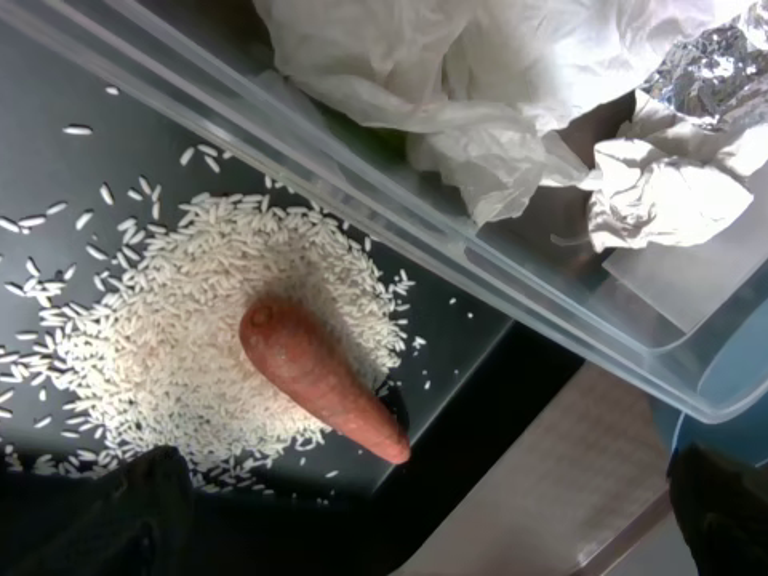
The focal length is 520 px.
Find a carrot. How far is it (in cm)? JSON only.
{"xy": [324, 380], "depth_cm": 19.3}
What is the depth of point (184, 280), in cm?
18.3
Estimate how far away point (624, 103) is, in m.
0.202
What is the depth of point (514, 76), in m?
0.149
